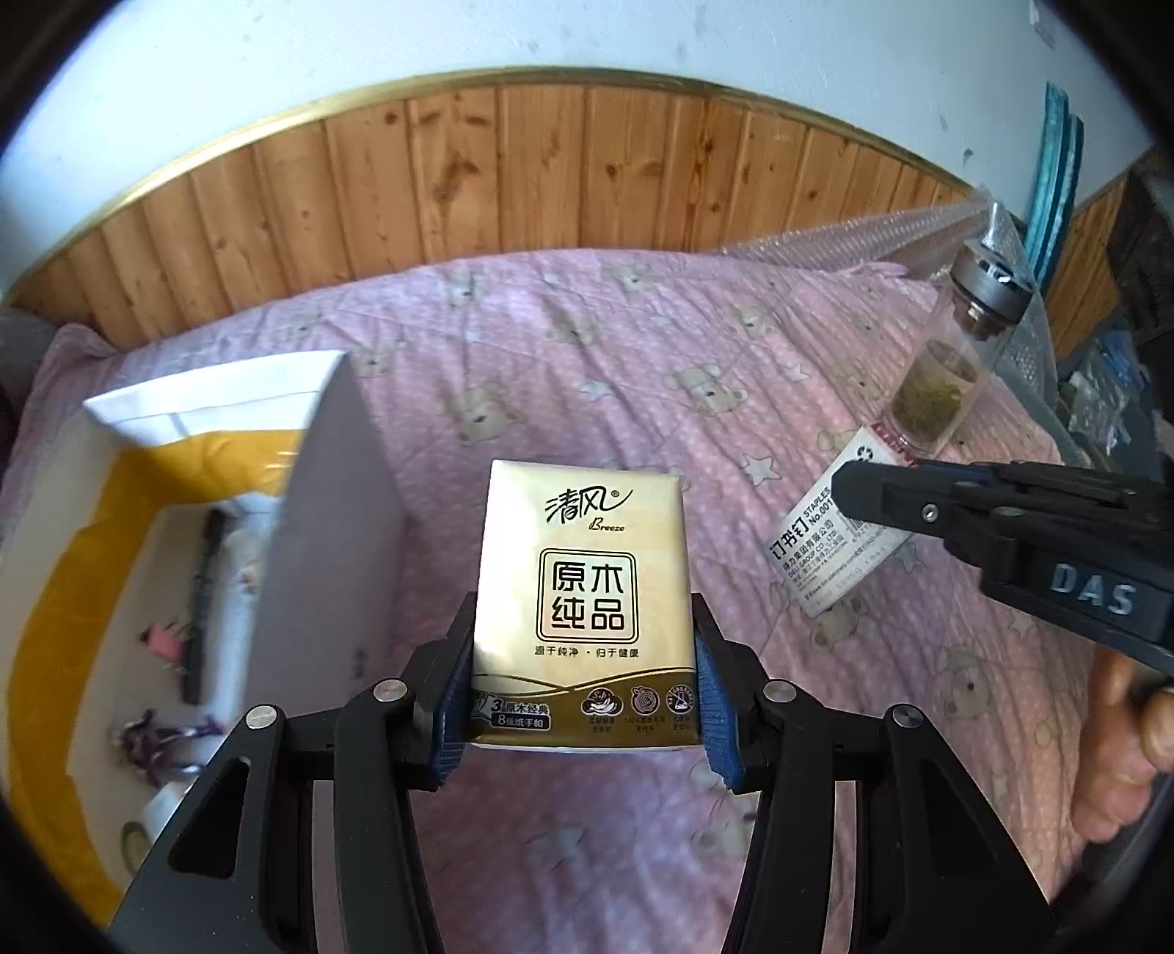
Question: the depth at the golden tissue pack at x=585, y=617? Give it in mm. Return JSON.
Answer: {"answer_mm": 100}

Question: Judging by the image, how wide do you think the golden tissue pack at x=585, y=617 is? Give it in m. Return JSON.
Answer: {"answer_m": 0.050}

